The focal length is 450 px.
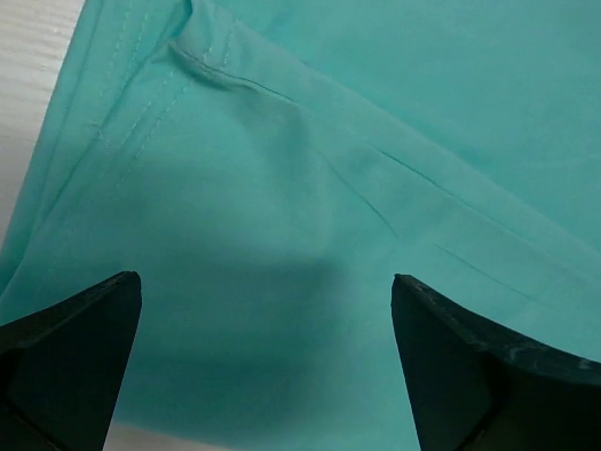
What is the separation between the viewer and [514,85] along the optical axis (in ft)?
0.67

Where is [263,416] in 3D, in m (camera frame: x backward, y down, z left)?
(-0.191, 0.082, 0.016)

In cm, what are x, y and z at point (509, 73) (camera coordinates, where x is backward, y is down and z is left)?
(-20.3, -6.7, -9.3)

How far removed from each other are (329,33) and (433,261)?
0.352 ft

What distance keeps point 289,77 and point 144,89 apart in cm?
5.3

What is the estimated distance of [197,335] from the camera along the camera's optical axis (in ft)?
0.58

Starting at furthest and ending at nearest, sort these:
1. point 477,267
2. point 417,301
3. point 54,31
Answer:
point 477,267 → point 54,31 → point 417,301

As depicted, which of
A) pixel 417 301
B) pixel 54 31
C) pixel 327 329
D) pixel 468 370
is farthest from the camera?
pixel 327 329

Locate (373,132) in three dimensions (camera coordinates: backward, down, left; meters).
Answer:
(-0.186, -0.038, -0.030)

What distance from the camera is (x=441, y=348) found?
10.4 centimetres

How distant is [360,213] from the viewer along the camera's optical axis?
0.19m

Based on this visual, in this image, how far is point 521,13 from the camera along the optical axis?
0.656 feet

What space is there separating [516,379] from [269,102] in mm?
130

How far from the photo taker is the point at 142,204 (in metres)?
0.16

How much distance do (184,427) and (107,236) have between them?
85mm

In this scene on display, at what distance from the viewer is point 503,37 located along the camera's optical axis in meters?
0.20

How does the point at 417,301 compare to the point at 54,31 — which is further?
the point at 54,31

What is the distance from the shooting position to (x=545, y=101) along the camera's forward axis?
0.695ft

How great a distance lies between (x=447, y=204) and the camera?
0.667 feet

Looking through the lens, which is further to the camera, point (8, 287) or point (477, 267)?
point (477, 267)

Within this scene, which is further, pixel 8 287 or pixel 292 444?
pixel 292 444

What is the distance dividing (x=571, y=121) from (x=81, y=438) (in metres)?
0.24
